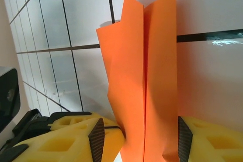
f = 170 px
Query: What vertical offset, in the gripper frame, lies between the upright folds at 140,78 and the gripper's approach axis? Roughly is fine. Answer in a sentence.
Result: Moving 1 cm up aligns it.
